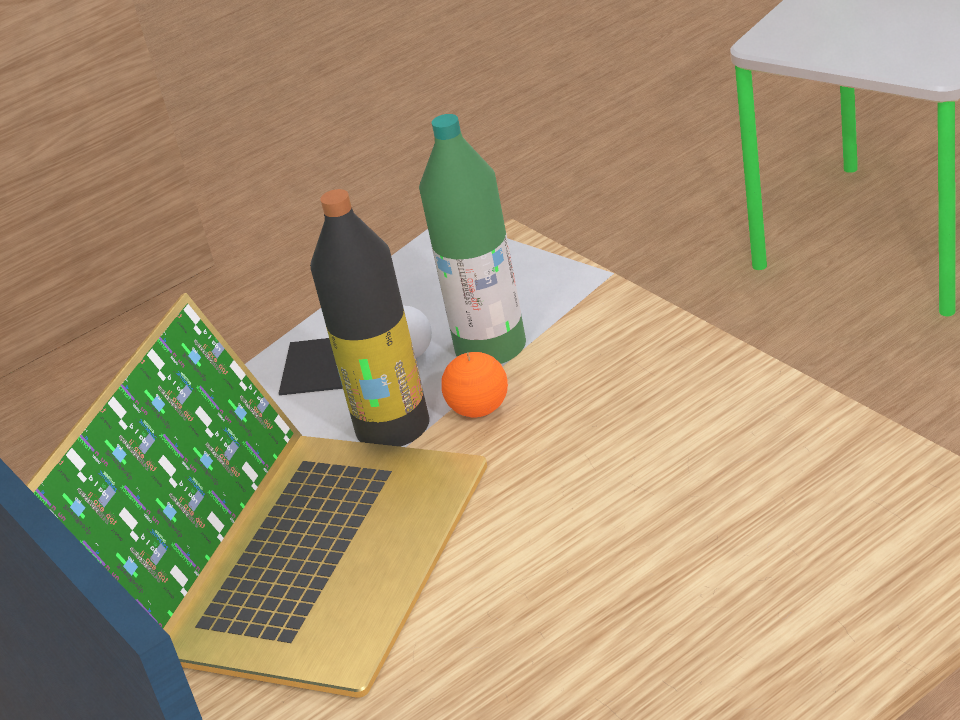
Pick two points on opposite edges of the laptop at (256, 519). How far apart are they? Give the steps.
Actual span ~ 38.8 cm
Endpoints: (78, 421), (413, 606)
Span in pixels = sqrt((413 - 78)**2 + (606 - 421)**2) = 383 px
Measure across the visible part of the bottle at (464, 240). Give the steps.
Actual span ~ 8.6 cm
Endpoints: (432, 247), (505, 232)
Span in pixels = sqrt((505 - 432)**2 + (247 - 232)**2) = 75 px
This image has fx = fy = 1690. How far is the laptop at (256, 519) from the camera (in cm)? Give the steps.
Distance = focal length * actual span / span in pixels = 1690 * 38.8 / 383 = 171.2 cm
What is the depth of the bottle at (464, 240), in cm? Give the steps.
Distance = focal length * actual span / span in pixels = 1690 * 8.6 / 75 = 193.8 cm
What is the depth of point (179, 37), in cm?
455.6
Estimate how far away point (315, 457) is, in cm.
191.6
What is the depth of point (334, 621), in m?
1.70
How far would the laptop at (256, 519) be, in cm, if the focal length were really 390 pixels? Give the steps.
Distance = focal length * actual span / span in pixels = 390 * 38.8 / 383 = 39.5 cm
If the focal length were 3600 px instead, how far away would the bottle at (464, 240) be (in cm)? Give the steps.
Distance = focal length * actual span / span in pixels = 3600 * 8.6 / 75 = 412.8 cm
